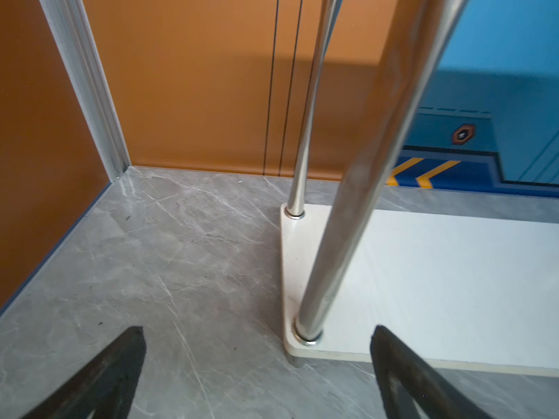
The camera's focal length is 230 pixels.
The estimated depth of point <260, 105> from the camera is 46.8cm.
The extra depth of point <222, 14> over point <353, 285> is 9.9cm.
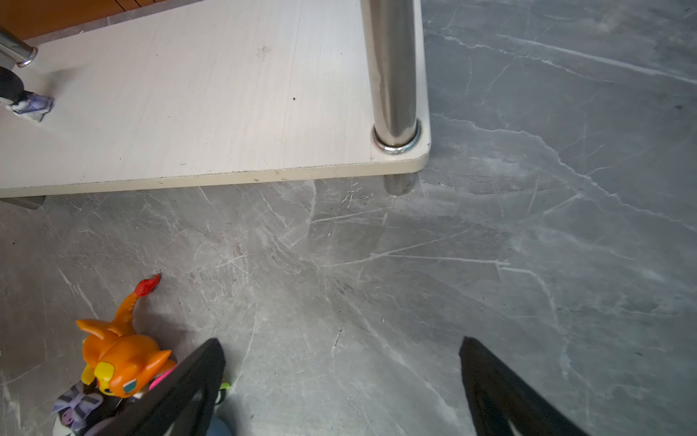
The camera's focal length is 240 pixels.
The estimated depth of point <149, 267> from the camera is 24.7cm.
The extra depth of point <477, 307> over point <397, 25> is 7.8cm.
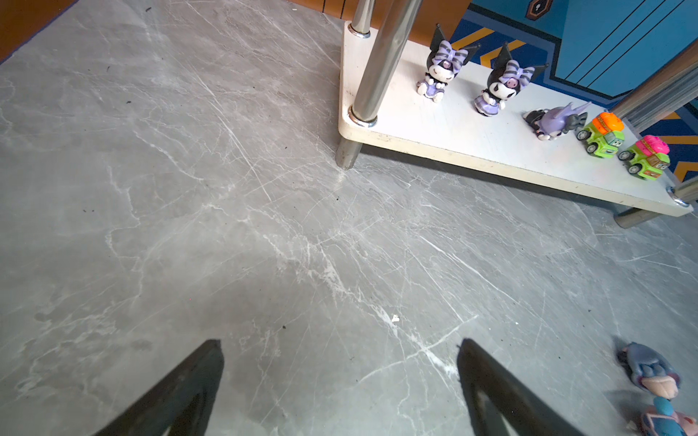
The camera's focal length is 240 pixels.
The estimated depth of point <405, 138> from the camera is 24.1cm.
